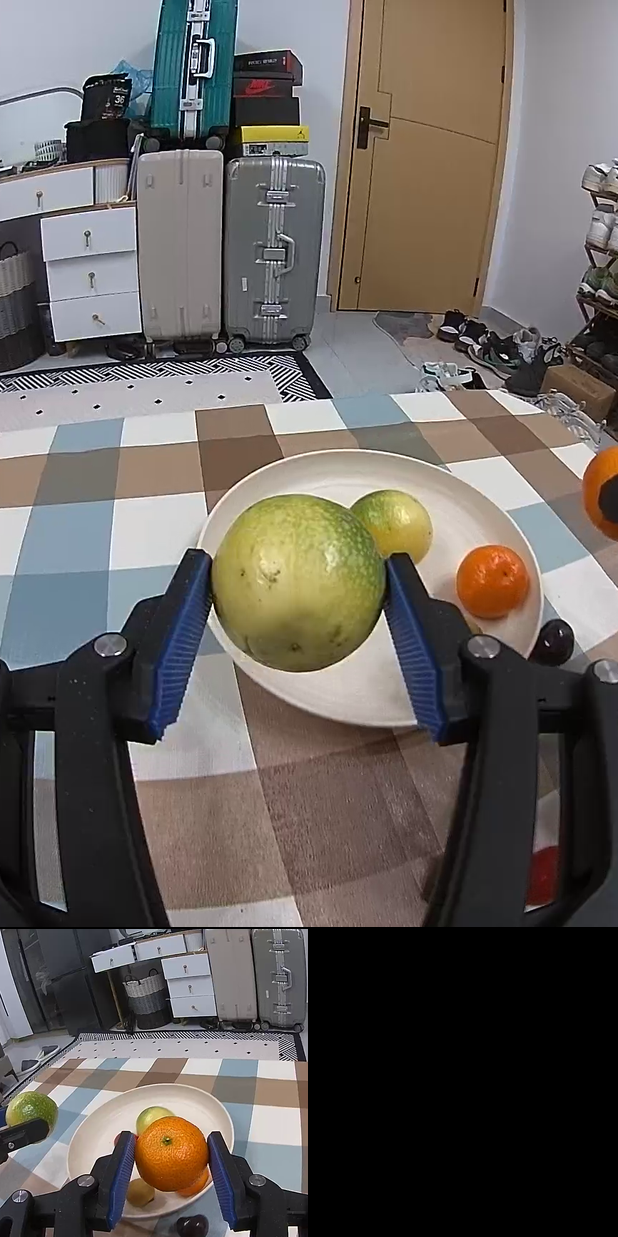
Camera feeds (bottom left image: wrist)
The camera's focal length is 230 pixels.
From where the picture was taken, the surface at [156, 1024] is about 1881 mm away.
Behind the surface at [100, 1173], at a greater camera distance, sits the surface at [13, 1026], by 2845 mm.
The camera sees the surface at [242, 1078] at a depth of 336 mm.
